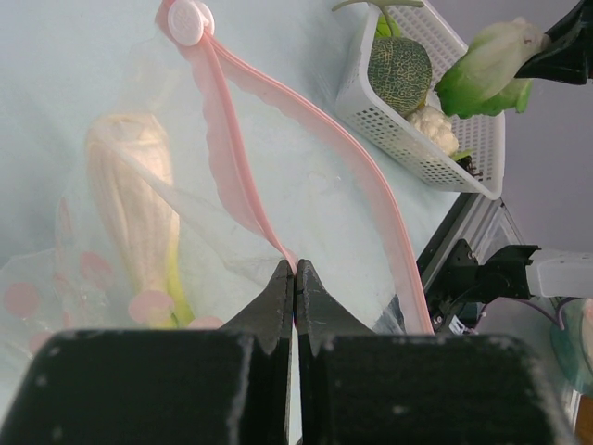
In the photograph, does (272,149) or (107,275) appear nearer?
(107,275)

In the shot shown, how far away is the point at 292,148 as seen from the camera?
53.7cm

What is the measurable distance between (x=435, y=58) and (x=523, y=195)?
0.36 m

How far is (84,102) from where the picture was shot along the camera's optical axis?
1.166 feet

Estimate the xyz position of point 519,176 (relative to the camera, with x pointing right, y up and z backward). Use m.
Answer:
(0.470, 0.104, -0.769)

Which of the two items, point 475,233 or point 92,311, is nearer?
point 92,311

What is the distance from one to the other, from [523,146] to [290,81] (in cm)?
51.3

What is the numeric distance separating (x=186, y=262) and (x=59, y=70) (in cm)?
23.0

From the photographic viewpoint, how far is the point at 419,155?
0.56 meters

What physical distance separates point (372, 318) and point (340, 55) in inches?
16.72

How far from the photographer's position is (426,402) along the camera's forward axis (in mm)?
31

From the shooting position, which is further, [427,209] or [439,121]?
[427,209]

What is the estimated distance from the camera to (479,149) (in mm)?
661

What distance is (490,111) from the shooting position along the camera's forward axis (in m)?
0.53

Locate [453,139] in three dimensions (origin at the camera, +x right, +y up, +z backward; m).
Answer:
(0.246, 0.137, -0.575)

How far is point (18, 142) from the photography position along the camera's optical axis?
0.32 m

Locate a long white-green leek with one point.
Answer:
(139, 185)

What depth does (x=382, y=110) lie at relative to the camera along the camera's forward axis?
48.3 centimetres

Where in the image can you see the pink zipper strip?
(243,176)
